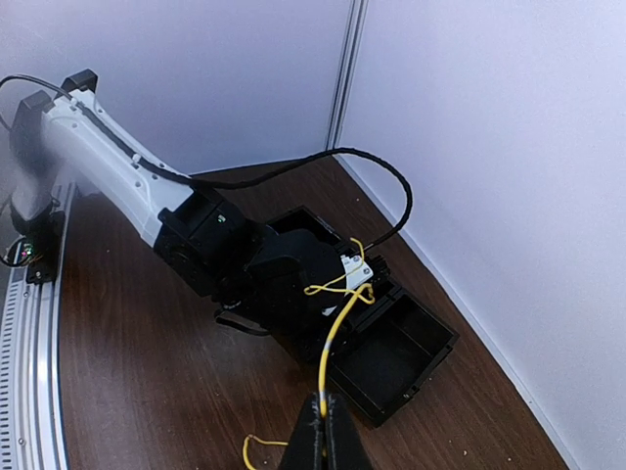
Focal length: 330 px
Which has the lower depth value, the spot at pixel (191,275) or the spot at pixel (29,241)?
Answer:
That would be the spot at pixel (191,275).
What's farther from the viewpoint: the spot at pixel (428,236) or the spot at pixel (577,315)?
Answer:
My answer is the spot at pixel (428,236).
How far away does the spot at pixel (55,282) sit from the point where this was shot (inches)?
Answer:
It's about 18.8 inches away.
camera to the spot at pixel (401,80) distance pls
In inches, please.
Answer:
Its depth is about 25.7 inches.
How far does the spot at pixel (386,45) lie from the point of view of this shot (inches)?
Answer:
26.1 inches from the camera.
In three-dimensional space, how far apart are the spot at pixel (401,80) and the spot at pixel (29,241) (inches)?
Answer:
It comes to 33.2 inches.
